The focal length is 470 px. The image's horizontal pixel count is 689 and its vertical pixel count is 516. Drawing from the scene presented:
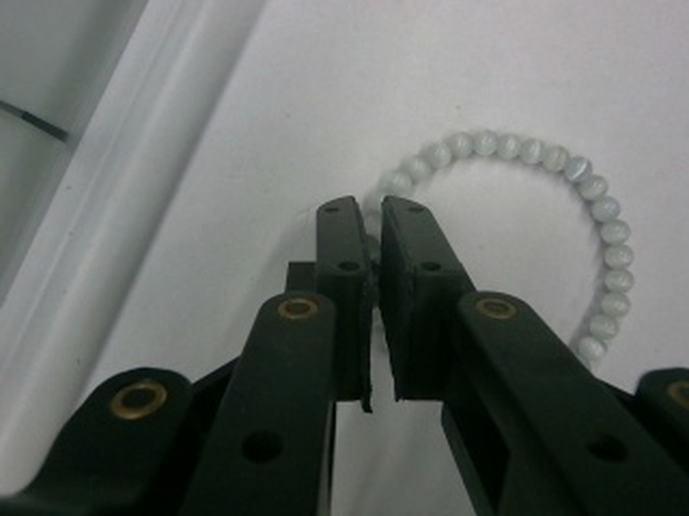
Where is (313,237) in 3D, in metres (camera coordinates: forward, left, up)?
(0.113, 0.008, 0.005)

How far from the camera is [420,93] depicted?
0.115 m

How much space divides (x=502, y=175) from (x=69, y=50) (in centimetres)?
10.9

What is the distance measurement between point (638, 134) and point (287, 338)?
0.340ft

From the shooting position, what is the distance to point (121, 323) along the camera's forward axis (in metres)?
0.111

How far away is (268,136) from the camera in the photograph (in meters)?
0.114

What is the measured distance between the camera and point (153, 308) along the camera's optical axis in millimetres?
112

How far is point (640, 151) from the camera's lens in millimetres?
116

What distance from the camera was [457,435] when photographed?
3.17 inches

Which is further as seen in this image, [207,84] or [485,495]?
[207,84]

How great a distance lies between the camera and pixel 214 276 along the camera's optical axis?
11.2 cm

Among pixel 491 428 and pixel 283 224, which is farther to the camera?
pixel 283 224

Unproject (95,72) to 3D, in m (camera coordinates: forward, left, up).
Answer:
(0.111, 0.060, 0.045)

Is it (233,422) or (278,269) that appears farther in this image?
(278,269)

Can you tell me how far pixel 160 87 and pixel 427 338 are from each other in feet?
0.288

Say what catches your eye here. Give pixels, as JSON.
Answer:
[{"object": "bead bracelet", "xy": [569, 194]}]

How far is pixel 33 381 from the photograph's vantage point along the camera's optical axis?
0.110 metres

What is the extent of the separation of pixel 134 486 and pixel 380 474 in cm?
7.6
